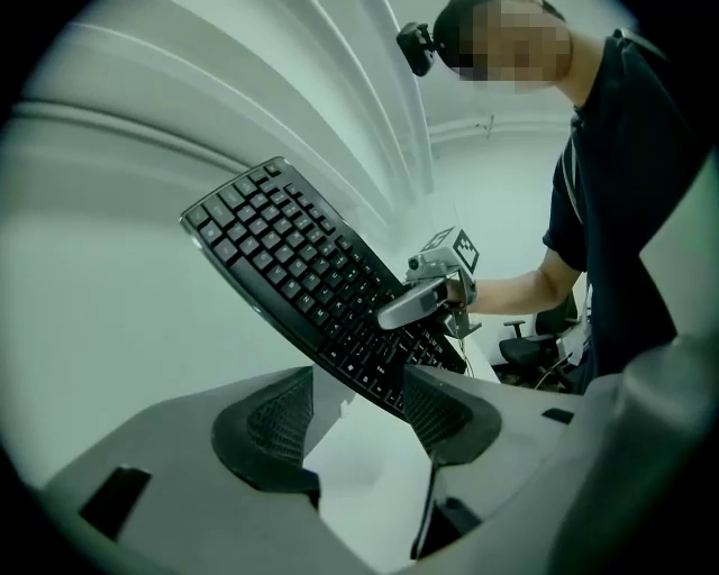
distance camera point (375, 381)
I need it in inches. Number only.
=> 6.6
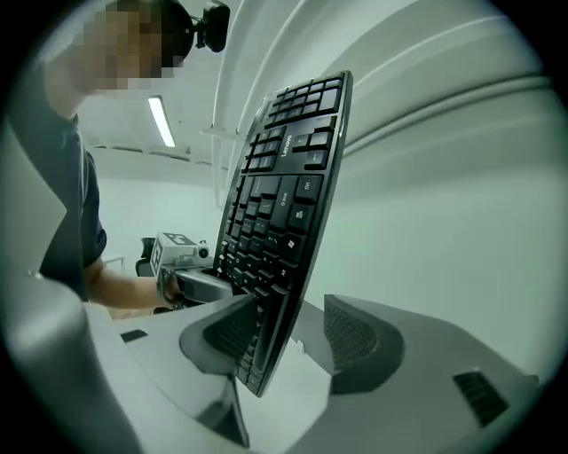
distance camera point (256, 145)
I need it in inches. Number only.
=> 5.6
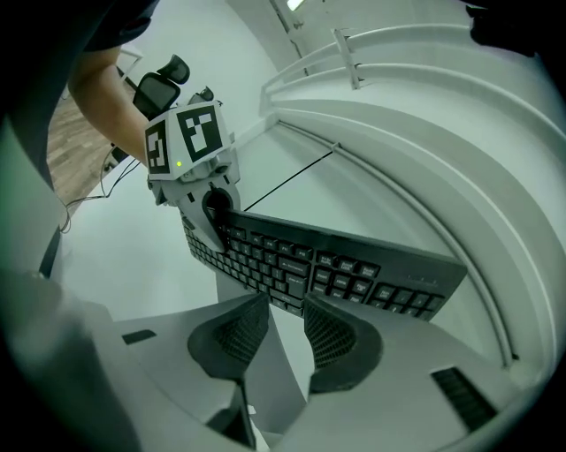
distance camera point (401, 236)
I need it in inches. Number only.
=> 19.8
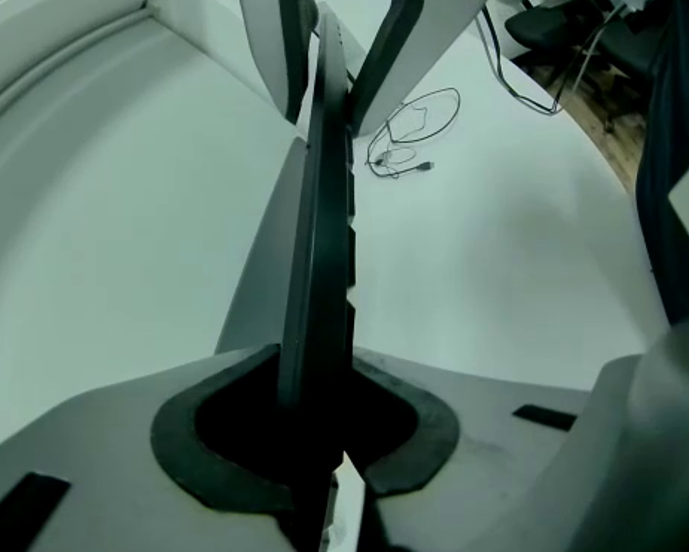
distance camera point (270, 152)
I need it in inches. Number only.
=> 26.4
